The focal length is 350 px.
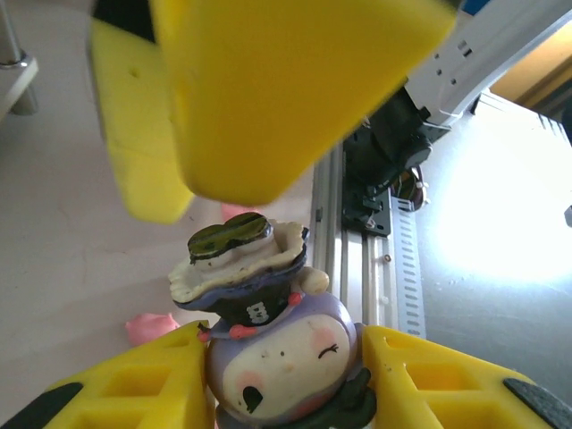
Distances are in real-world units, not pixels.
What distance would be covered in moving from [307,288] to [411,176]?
49.8 cm

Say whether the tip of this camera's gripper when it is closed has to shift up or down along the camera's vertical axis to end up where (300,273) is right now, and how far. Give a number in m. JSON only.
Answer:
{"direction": "up", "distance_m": 0.021}

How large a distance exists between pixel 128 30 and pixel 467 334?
501mm

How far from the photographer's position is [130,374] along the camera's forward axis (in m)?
0.070

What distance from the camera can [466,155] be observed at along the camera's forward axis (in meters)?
0.637

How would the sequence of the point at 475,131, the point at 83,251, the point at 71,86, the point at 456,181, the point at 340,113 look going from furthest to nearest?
the point at 475,131, the point at 456,181, the point at 71,86, the point at 83,251, the point at 340,113

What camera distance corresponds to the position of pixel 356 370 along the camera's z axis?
0.273 feet

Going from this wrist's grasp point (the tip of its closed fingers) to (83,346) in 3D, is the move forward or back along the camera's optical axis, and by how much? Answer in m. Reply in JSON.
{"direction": "forward", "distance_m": 0.205}

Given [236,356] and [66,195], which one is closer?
[236,356]

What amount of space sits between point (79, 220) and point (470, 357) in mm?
365

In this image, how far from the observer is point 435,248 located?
1.654ft

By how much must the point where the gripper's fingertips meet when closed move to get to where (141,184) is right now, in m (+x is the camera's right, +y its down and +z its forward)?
(-0.044, -0.044, 0.010)

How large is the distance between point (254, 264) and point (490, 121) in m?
0.798

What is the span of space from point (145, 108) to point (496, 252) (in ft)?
1.919

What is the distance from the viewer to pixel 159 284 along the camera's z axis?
0.344 m

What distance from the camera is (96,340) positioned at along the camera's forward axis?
30.3 cm

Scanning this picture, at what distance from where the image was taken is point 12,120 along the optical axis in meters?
0.364

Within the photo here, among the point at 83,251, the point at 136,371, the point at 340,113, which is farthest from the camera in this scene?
the point at 83,251

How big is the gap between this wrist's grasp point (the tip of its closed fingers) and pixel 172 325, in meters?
0.248

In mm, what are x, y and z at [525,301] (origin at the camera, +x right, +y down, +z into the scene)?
(360, 132, 523)

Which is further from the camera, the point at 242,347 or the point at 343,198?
the point at 343,198

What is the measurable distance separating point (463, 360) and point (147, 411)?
6.0 cm

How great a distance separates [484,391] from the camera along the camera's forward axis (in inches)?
2.35

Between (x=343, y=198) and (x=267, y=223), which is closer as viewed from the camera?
(x=267, y=223)

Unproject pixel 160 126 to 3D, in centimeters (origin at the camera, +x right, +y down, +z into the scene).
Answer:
(-3.9, -2.7, 10.8)

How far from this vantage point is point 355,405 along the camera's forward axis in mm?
76

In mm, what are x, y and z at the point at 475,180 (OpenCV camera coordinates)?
(332, -58, 613)
